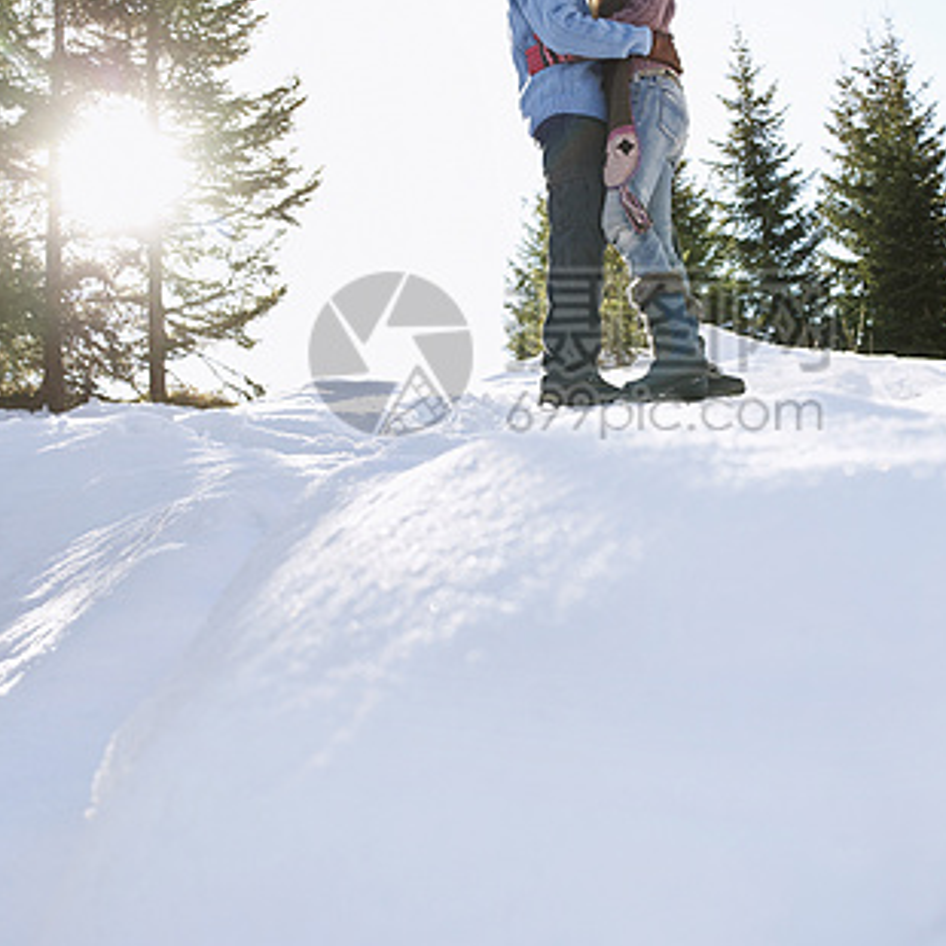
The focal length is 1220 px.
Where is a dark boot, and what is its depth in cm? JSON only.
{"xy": [669, 343], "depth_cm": 404.7}
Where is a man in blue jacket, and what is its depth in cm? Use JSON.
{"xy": [566, 132], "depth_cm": 415.0}
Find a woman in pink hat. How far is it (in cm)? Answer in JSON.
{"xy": [645, 144], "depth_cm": 407.0}
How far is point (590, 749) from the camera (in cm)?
170.7
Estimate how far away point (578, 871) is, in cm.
161.1
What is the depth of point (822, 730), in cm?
166.2
